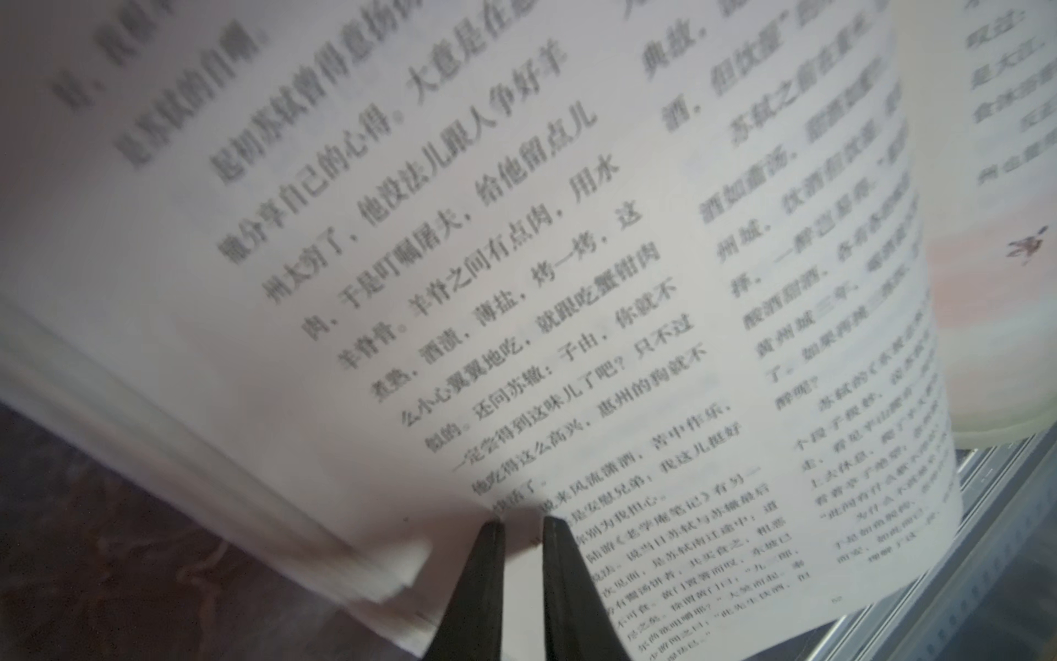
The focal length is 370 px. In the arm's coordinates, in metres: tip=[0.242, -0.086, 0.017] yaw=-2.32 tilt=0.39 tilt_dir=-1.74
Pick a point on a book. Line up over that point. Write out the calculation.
Book: at (571, 285)
Spot straight below the gripper: (525, 536)
Offset right in the image ≈ 0.004 m
Offset up in the image ≈ 0.063 m
Image right, in the arm's axes = (cos(yaw), sin(yaw)) = (cos(-2.32), sin(-2.32)) = (-0.681, -0.732)
Image up, in the arm's axes = (-sin(yaw), cos(yaw)) = (0.732, -0.681)
Move = offset right × image right + offset up × image up = 0.004 × (-0.681, -0.732) + 0.063 × (0.732, -0.681) = (0.043, -0.046) m
Target = tip + move = (0.242, -0.086) + (0.043, -0.046) = (0.285, -0.132) m
Distance to move = √(0.043² + (-0.046)²) = 0.063 m
Lined up before the move (within 0.02 m)? 0.063 ≥ 0.02, so no
